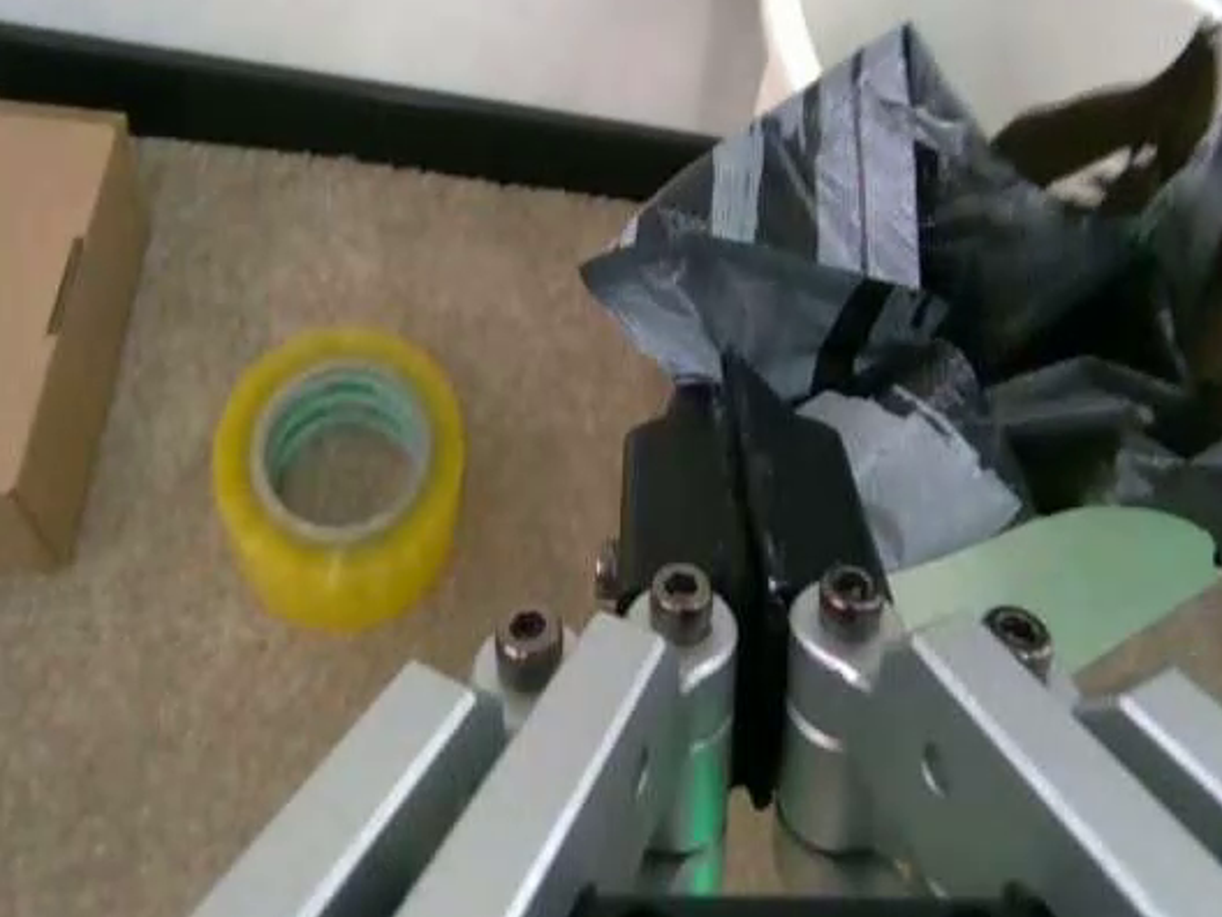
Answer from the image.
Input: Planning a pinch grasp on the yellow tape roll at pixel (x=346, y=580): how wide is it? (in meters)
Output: Around 0.116 m across.
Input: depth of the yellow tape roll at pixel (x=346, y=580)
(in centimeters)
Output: That's 35.7 cm.
